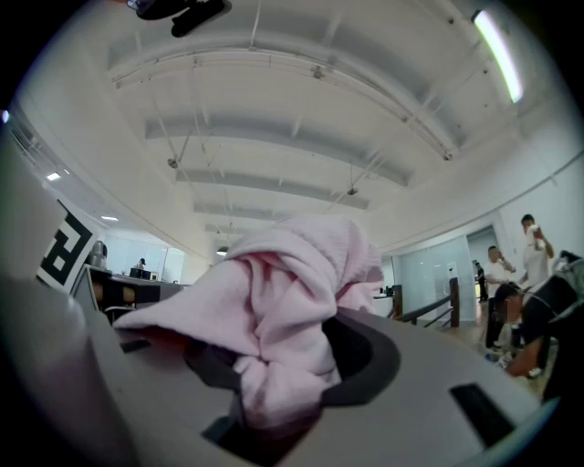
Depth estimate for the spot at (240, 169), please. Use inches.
I'd say 118 in.
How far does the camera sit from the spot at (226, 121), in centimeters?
It's roughly 181 cm from the lens.
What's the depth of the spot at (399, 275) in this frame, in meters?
Around 4.22 m.
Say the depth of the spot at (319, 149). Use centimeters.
That's 225 cm.
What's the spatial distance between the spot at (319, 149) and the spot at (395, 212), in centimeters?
It comes to 268 cm.
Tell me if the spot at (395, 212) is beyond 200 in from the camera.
No
